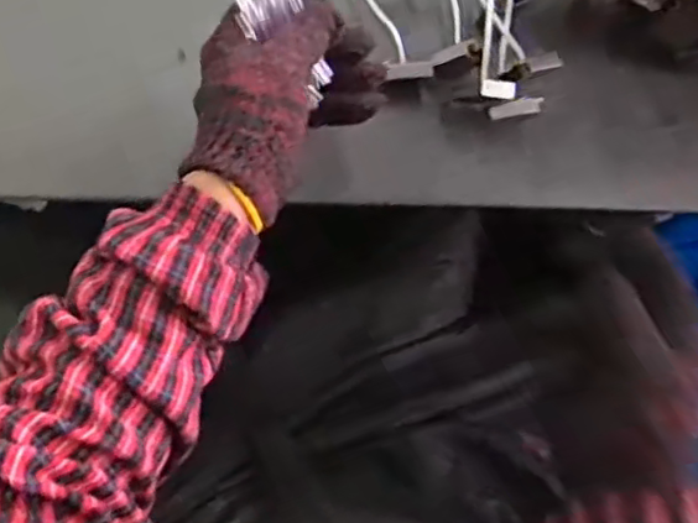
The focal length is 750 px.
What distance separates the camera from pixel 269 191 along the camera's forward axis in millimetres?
400

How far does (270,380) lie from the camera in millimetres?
598

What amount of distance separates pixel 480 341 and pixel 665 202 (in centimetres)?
16.3

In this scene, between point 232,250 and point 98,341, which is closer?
point 98,341

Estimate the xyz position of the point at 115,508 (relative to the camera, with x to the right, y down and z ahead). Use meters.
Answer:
(-0.113, 0.119, 0.354)

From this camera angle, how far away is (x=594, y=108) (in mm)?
570

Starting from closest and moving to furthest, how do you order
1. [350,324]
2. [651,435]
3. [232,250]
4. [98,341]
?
[98,341]
[232,250]
[651,435]
[350,324]

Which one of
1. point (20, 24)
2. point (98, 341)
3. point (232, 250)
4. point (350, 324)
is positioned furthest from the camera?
point (350, 324)

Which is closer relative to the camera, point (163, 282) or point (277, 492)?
point (163, 282)

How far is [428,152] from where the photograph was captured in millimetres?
546

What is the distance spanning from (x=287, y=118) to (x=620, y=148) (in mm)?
285

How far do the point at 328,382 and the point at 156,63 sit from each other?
285 millimetres

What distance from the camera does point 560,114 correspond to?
584 millimetres

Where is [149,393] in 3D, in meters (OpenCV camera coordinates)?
(-0.097, 0.064, 0.355)

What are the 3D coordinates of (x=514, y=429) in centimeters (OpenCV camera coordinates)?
(11.3, 12.1, 60.1)

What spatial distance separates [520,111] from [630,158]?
101 mm

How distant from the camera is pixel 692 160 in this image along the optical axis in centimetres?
59.2

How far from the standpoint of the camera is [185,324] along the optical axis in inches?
14.63

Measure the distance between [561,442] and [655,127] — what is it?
0.230 meters

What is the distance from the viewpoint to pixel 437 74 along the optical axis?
54.0cm

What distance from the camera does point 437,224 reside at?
0.643 m

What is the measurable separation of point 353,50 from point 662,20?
0.751ft

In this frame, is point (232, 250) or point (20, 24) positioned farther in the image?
point (20, 24)
